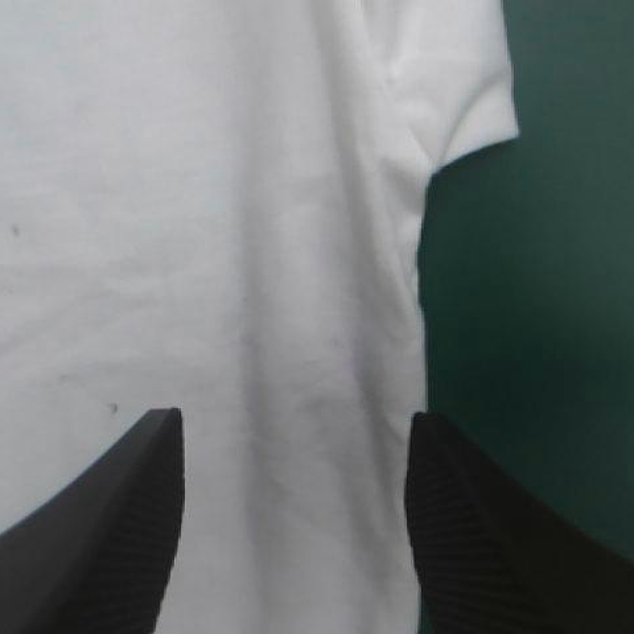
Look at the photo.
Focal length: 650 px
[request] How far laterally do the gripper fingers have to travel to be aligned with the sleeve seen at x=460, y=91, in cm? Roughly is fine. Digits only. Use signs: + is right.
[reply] +4
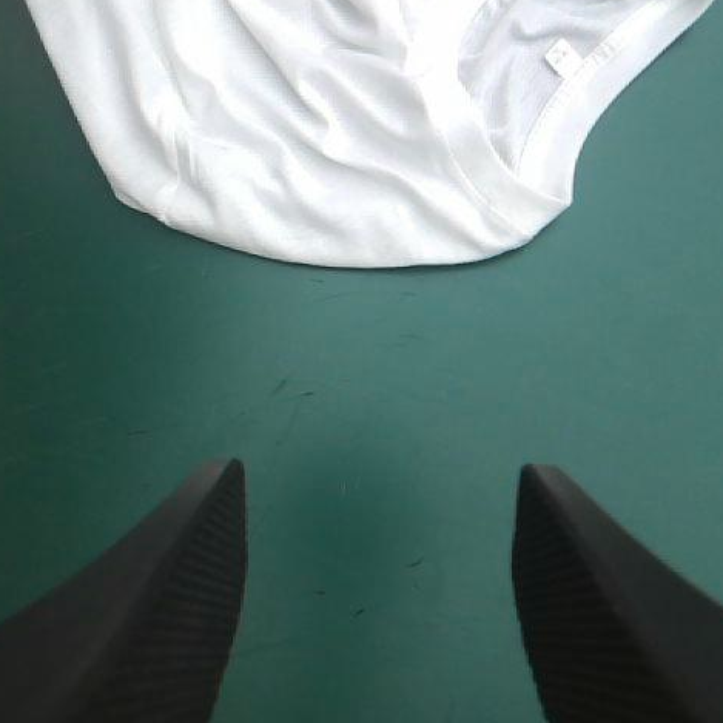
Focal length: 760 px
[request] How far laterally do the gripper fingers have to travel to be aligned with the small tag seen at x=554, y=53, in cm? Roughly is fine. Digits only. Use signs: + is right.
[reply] +9
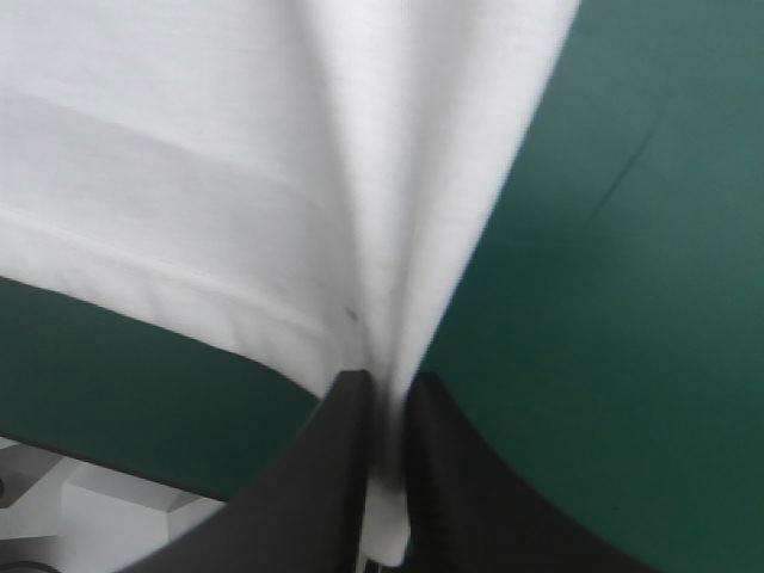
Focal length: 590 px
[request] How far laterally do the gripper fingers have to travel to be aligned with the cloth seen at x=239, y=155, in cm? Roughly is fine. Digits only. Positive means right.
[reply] -4
